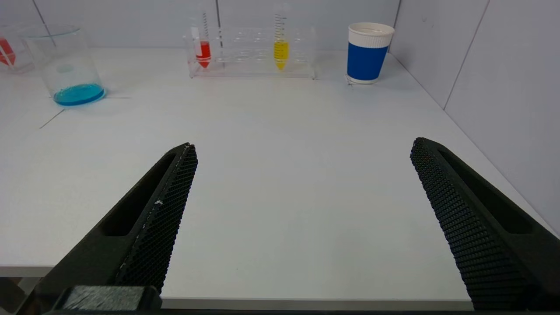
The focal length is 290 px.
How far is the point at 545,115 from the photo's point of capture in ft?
0.923

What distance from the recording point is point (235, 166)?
33.8cm

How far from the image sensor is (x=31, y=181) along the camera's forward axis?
31.2cm

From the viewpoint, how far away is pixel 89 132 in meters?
0.390

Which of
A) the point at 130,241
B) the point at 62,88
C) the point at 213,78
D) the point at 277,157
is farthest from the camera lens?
the point at 213,78

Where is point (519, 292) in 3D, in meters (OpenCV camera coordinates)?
(0.056, 0.031, 0.066)

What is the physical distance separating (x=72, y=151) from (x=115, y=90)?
0.178 m

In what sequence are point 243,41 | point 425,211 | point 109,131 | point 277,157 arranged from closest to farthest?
point 425,211 < point 277,157 < point 109,131 < point 243,41

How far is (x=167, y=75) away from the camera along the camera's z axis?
1.789ft

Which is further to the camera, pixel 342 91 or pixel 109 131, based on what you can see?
pixel 342 91

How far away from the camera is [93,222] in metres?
0.270

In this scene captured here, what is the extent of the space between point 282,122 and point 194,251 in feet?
0.751

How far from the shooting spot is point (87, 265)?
0.067 meters

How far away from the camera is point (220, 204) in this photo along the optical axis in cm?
29.0

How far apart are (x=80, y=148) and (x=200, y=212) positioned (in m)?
0.205

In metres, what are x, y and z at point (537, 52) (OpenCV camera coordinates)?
(0.262, -0.111, 0.290)

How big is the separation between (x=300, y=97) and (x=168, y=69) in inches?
11.38

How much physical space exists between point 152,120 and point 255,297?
0.311m

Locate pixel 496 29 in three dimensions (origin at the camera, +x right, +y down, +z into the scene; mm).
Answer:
(261, -160, 344)

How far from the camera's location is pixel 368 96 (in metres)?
0.486

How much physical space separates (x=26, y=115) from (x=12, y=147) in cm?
9.0

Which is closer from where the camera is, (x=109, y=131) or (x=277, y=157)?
(x=277, y=157)

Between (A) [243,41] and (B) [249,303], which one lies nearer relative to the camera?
(B) [249,303]
